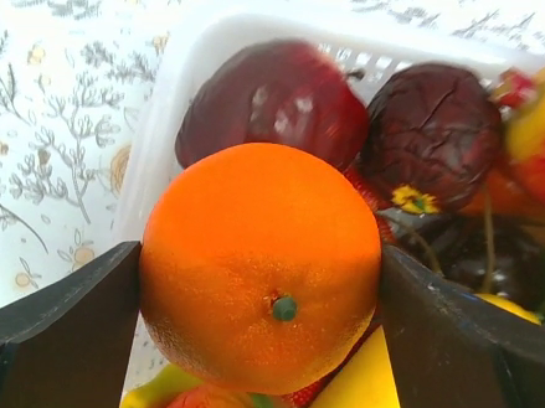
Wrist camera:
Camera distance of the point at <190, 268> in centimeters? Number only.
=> 12.6
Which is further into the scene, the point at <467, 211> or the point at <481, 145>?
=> point at <467, 211>
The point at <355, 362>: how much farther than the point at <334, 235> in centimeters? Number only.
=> 8.8
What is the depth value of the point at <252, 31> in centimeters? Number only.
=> 23.0
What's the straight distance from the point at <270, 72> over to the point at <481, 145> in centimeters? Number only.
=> 9.5
